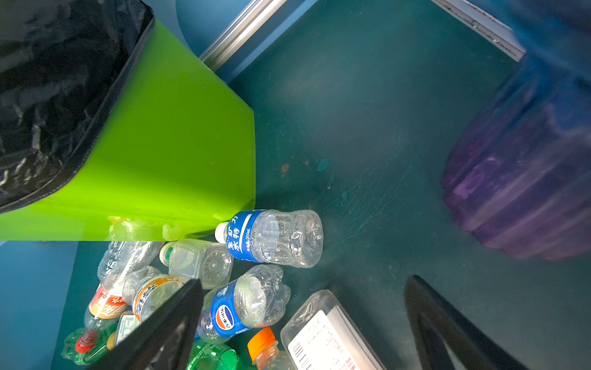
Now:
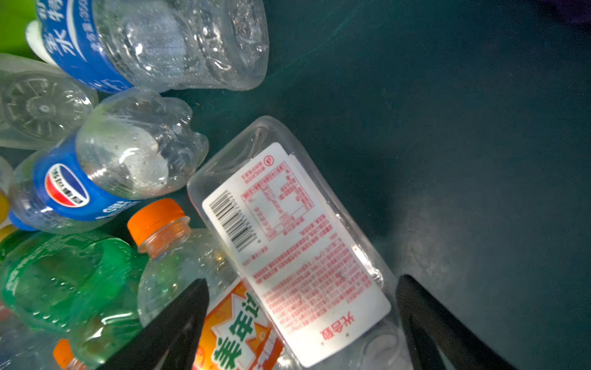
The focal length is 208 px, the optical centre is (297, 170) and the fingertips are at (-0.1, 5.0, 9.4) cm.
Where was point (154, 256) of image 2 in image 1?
[261, 368]
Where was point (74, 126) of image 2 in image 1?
[223, 275]
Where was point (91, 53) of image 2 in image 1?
[245, 249]
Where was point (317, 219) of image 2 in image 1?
[346, 361]
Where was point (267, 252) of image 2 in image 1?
out of view
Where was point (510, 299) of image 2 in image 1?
out of view
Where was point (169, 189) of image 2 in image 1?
[270, 323]
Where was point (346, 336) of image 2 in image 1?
out of view
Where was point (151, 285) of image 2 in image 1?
out of view
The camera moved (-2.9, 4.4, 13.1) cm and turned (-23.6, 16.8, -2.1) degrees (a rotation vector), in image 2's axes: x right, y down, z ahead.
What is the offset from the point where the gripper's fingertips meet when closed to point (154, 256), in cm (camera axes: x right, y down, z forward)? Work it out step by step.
Match in image 1: (261, 368)
Lens distortion: small
Without the rotation = (261, 368) rotated by (23.6, -16.8, 2.1) degrees = (205, 253)
Shift in x = 205 - 154 = 51 px
Pixels from centre = 205 - 297 = -92 px
Depth = (focal length * move right - pixels from centre * move ahead) / shift = (208 * (-2.9) - (-92) * 13.1) / 51 = (-603.2 - (-1205.2)) / 51 = 602 / 51 = 11.8 cm
Right of the camera ≈ -8.1 cm
Down from the camera ≈ 4.6 cm
Offset = (right, down, depth) - fingertips = (-8.1, 4.6, 11.8) - (-0.1, 5.0, 9.4) = (-8.0, -0.4, 2.4) cm
Between the fingers? no
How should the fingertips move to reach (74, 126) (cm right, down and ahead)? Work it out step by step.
Match in image 1: (223, 275)
Lens distortion: small
Without the rotation = (223, 275) rotated by (23.6, -16.8, 2.1) degrees = (155, 185)
Shift in x = 155 - 74 = 81 px
Pixels from centre = 155 - 297 = -142 px
Depth = (focal length * move right - pixels from centre * move ahead) / shift = (208 * (-2.9) - (-142) * 13.1) / 81 = (-603.2 - (-1860.2)) / 81 = 1257 / 81 = 15.5 cm
Right of the camera ≈ -16.8 cm
Down from the camera ≈ -3.1 cm
Offset = (right, down, depth) - fingertips = (-16.8, -3.1, 15.5) - (-0.1, 5.0, 9.4) = (-16.7, -8.1, 6.1) cm
Between the fingers? no
